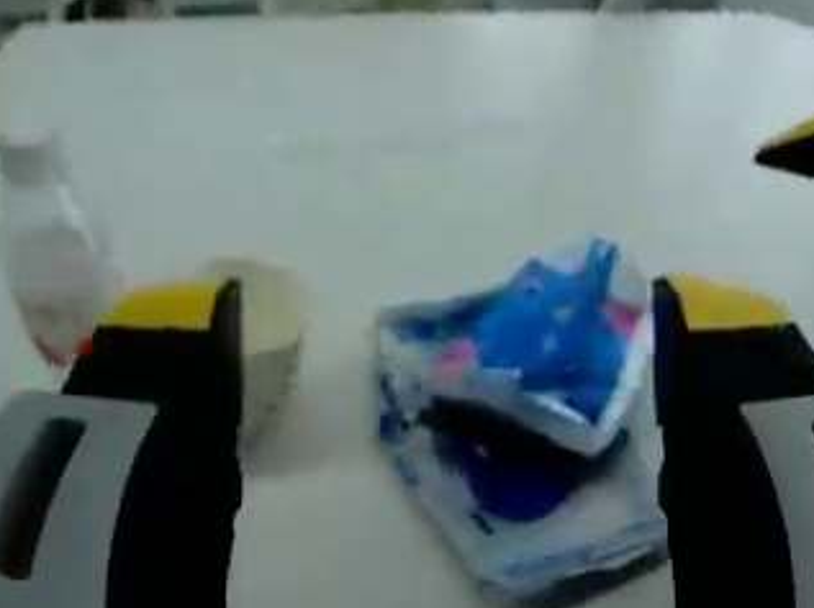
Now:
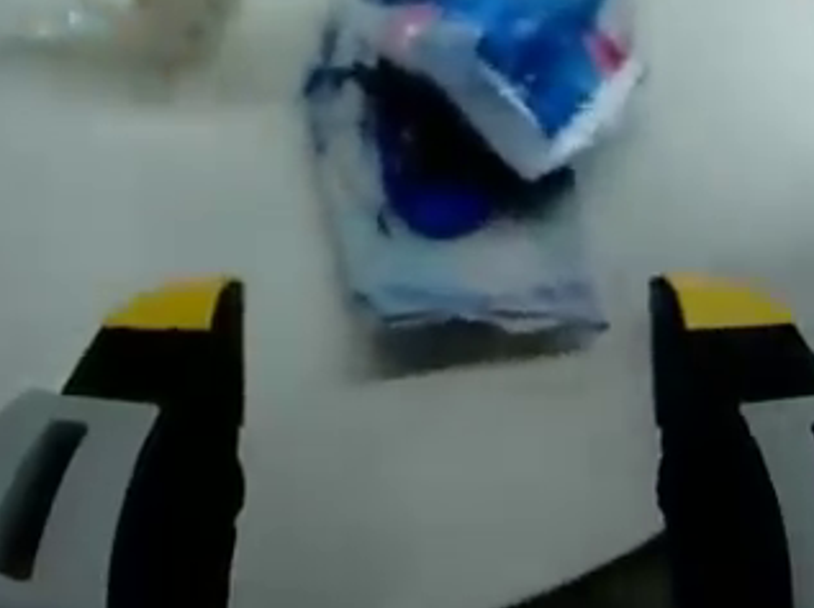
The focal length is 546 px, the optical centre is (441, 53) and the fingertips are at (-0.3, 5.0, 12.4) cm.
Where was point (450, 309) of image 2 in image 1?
[557, 569]
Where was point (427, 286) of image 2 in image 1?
[533, 558]
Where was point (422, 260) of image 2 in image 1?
[523, 541]
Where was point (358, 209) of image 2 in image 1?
[458, 517]
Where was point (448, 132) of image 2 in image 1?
[513, 439]
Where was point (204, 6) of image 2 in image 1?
[277, 393]
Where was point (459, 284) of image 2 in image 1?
[558, 548]
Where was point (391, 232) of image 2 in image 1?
[492, 527]
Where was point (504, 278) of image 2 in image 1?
[594, 531]
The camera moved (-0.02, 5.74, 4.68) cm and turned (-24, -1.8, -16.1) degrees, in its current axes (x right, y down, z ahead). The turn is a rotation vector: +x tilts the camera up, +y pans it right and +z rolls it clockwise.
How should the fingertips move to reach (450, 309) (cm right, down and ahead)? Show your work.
Same point in image 1: (557, 569)
Lens distortion: too large to triangulate
Depth ≈ 17.6 cm
Right of the camera ≈ 0.3 cm
Down from the camera ≈ 9.0 cm
Offset = (right, down, depth) − fingertips = (0.3, 9.0, 17.6) − (-0.3, 5.0, 12.4) = (0.6, 4.0, 5.2) cm
Between the fingers? no
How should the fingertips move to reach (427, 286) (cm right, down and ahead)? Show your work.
Same point in image 1: (533, 558)
Lens distortion: too large to triangulate
Depth ≈ 19.0 cm
Right of the camera ≈ -0.5 cm
Down from the camera ≈ 8.7 cm
Offset = (right, down, depth) − fingertips = (-0.5, 8.7, 19.0) − (-0.3, 5.0, 12.4) = (-0.2, 3.7, 6.6) cm
Between the fingers? no
